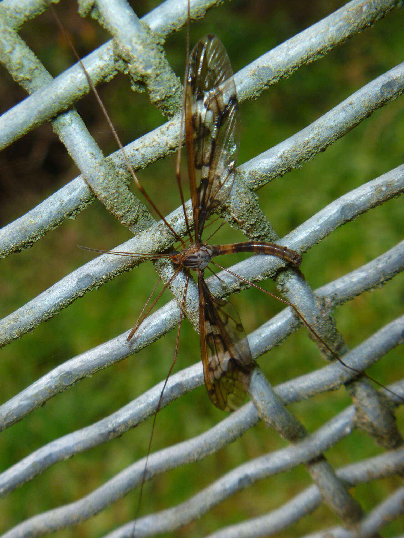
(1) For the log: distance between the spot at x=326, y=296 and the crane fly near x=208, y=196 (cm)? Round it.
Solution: Around 2 cm.
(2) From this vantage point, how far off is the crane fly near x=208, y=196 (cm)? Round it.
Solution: Around 6 cm.
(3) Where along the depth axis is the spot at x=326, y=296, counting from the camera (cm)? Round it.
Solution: Around 6 cm.
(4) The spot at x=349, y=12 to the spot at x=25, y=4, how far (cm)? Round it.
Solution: Around 3 cm.
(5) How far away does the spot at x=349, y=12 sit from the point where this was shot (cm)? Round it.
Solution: Around 5 cm.
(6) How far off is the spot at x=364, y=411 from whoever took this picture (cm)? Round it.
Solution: Around 6 cm.
